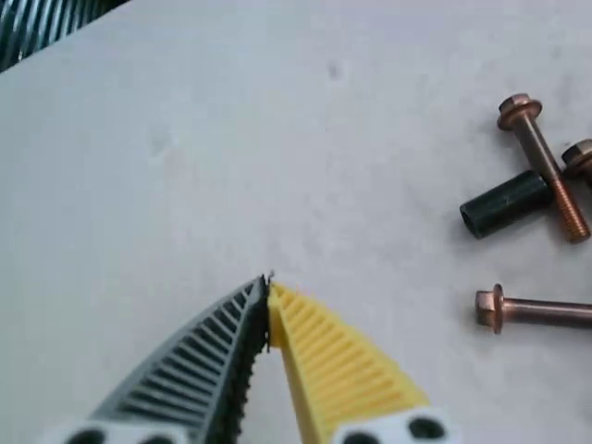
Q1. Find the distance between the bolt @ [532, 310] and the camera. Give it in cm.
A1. 17.6 cm.

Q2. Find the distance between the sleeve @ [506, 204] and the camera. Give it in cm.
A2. 19.1 cm.

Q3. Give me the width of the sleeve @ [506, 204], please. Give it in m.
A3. 0.018 m, roughly.

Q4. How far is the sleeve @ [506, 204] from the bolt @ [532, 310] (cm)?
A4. Looks like 4.7 cm.

